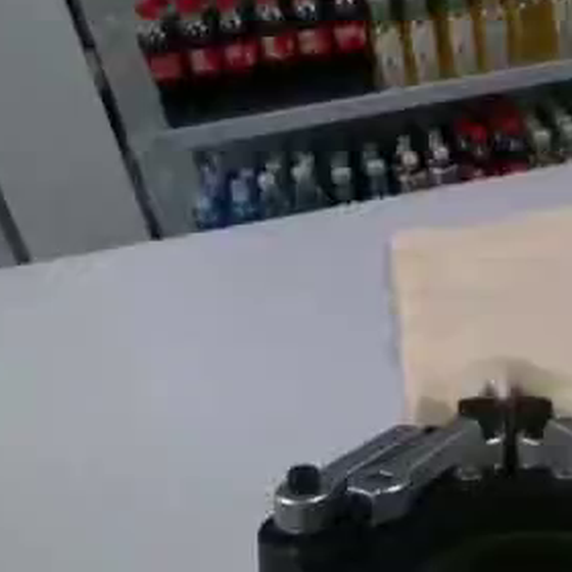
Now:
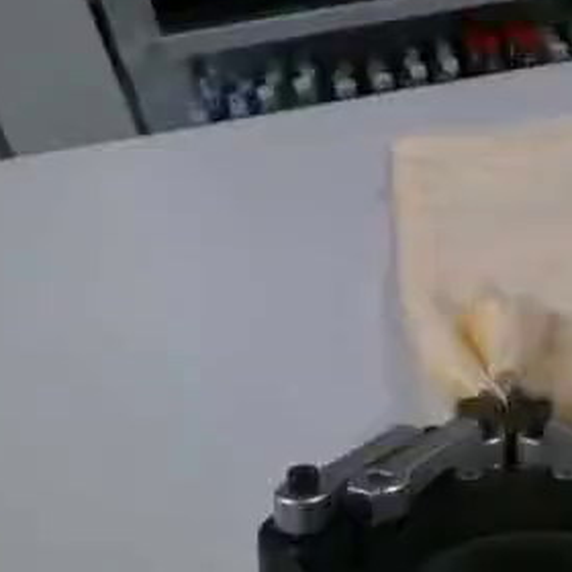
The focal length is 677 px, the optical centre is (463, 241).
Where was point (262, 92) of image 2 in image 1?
[262, 180]
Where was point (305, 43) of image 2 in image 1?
[303, 133]
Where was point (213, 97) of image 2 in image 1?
[216, 183]
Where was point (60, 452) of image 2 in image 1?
[97, 539]
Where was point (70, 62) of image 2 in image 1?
[78, 149]
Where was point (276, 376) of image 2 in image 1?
[282, 469]
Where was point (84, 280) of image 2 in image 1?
[110, 381]
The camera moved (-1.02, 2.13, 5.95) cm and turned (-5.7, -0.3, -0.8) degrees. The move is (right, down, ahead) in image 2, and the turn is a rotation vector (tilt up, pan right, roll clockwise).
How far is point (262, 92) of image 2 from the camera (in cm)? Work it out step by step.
Match in image 1: (262, 180)
Lens distortion: small
Corrected for the turn = (262, 180) rotated by (5.7, 0.3, 0.8) degrees = (264, 109)
Disparity in y = 109 - 92 = 17 px
Pixels from centre = 109 - 241 = -132 px
Depth = (focal length * move down - pixels from centre * move ahead) / disparity = (677 * 2.13 - (-132) * 5.95) / 17 = (1442.01 - (-785.4)) / 17 = 2227.41 / 17 = 131.0 cm
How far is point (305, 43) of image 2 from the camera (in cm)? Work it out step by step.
Match in image 1: (303, 133)
Lens distortion: small
Corrected for the turn = (303, 133) rotated by (5.7, 0.3, 0.8) degrees = (305, 60)
Disparity in y = 60 - 43 = 17 px
Pixels from centre = 60 - 241 = -181 px
Depth = (focal length * move down - pixels from centre * move ahead) / disparity = (677 * 2.13 - (-181) * 5.95) / 17 = (1442.01 - (-1076.95)) / 17 = 2518.96 / 17 = 148.2 cm
